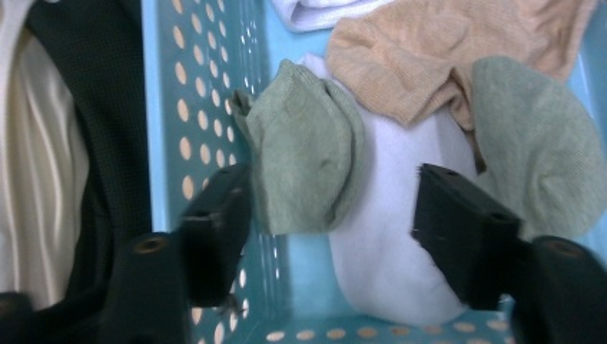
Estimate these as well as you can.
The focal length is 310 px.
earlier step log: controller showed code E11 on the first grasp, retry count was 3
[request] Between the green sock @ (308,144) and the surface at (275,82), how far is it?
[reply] I get 3.4 cm.
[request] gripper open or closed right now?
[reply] open
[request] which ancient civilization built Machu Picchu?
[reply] Machu Picchu was built by the Inca.
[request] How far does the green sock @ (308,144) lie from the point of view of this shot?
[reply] Close to 14.4 cm.
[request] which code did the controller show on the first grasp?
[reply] E11
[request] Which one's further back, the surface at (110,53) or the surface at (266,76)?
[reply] The surface at (110,53), by depth.
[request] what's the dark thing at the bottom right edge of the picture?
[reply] It's one of the gripper's black fingers.
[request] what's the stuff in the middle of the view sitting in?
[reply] a blue plastic basket
